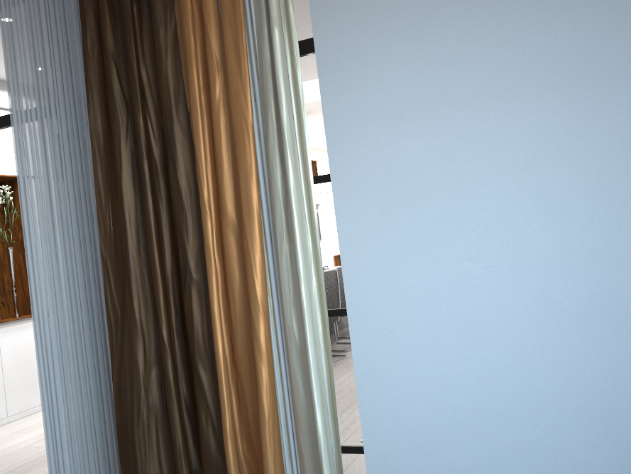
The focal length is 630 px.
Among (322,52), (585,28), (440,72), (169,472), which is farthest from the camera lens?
(169,472)

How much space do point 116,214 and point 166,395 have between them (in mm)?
674

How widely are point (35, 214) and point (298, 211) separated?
123 cm

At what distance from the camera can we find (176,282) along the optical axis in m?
2.32

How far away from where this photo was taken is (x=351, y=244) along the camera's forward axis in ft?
7.01

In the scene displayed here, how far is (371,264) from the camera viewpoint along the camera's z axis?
2.11 meters

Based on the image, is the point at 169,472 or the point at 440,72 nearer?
the point at 440,72

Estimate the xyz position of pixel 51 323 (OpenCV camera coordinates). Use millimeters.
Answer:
(-1080, 354, 2609)

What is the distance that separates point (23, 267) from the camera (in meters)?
6.59

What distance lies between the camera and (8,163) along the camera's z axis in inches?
252

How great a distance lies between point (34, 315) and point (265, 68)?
1.43m

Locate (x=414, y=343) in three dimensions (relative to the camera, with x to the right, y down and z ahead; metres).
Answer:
(0.33, 0.35, 2.07)

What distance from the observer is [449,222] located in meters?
2.00

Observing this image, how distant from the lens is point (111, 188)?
7.61 feet

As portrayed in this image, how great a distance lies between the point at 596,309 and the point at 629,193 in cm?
35

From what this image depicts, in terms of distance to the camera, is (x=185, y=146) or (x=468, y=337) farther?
(x=185, y=146)

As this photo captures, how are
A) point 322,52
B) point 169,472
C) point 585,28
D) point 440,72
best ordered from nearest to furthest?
point 585,28, point 440,72, point 322,52, point 169,472

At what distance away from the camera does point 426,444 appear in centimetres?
207

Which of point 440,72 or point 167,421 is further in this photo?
point 167,421

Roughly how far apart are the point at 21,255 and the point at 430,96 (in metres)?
5.75

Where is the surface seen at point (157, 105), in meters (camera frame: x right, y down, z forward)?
(-0.58, -0.49, 2.33)

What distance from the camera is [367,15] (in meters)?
2.08

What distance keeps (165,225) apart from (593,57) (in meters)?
1.54
